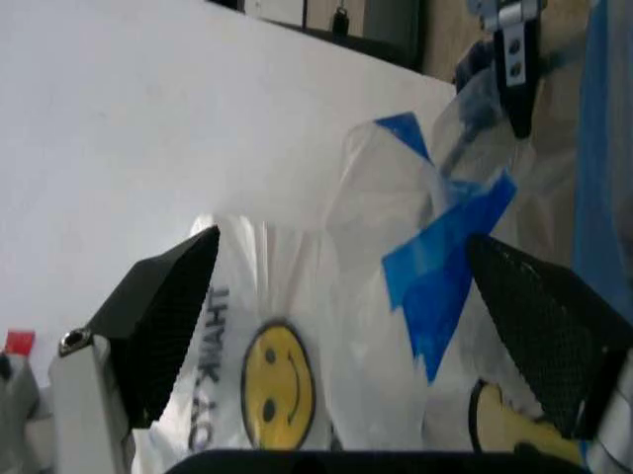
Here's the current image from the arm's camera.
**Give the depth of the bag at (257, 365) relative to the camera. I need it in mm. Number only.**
375

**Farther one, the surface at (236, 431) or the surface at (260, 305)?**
surface at (260, 305)

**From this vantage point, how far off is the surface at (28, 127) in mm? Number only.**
426

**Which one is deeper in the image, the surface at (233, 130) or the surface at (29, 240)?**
surface at (233, 130)

